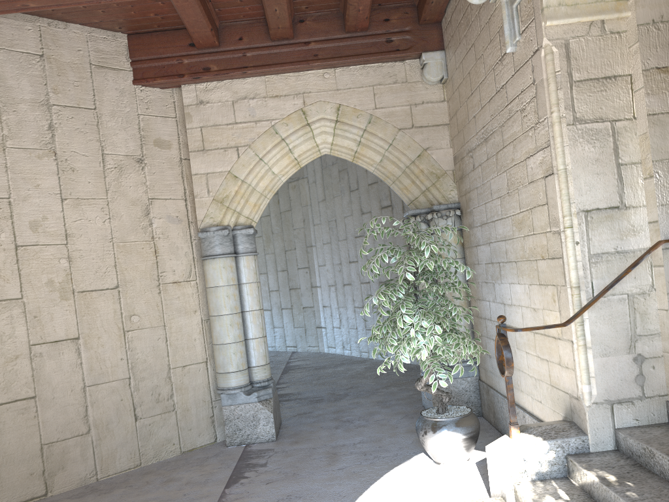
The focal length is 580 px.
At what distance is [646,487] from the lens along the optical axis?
2271mm

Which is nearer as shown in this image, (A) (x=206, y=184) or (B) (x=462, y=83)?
(B) (x=462, y=83)

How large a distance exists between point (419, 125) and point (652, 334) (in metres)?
2.62

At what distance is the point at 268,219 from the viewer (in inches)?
411

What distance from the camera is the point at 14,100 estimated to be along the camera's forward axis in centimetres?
396

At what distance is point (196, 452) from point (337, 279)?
4.77 meters

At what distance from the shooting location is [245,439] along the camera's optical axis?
464cm

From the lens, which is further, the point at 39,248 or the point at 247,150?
the point at 247,150

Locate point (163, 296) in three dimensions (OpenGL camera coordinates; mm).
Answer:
(-1358, -146, -4582)

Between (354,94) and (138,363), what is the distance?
2723 millimetres

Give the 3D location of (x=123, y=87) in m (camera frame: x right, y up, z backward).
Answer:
(-1.64, 1.47, -4.49)

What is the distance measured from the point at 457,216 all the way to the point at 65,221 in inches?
116

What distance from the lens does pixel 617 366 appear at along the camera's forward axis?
8.91 feet

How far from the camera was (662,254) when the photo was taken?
8.63 ft

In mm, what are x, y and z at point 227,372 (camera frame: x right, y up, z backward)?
(-860, -754, -4634)

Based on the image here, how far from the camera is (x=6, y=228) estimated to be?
12.7ft

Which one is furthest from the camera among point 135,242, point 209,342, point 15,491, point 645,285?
point 209,342

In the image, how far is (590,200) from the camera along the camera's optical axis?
271cm

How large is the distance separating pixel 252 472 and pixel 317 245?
19.2 ft

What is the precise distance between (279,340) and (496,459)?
7920mm

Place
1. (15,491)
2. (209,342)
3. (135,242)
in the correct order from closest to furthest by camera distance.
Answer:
(15,491) < (135,242) < (209,342)

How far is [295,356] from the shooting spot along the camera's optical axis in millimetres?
9547
